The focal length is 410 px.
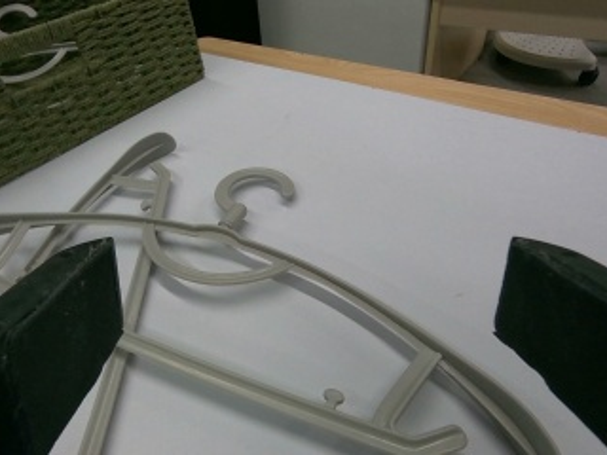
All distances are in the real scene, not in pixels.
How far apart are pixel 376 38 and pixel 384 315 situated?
148.9cm

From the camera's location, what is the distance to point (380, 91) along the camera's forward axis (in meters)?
0.460

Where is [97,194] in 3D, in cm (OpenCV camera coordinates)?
(-18.2, -2.9, 35.0)

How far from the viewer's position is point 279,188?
345 millimetres

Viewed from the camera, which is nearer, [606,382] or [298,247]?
[606,382]

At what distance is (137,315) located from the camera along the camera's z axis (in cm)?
25.9

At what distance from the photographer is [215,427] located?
207 millimetres

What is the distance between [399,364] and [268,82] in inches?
15.35

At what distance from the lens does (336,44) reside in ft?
5.297

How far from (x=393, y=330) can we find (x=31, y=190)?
35.7 centimetres

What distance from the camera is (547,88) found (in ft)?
5.392

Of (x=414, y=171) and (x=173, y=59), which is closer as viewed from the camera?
(x=414, y=171)

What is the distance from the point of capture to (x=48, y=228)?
13.18 inches

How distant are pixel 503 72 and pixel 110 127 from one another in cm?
175.5

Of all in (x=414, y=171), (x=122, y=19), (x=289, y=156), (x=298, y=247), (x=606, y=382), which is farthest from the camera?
(x=122, y=19)

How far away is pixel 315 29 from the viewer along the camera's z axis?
161.6 centimetres

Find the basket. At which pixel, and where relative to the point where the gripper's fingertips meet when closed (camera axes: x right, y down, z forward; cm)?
(12, 124), offset (-28.1, -10.7, 26.2)

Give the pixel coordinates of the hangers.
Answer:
(249, 253)

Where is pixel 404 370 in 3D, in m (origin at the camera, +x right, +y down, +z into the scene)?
(0.054, 0.076, 0.224)
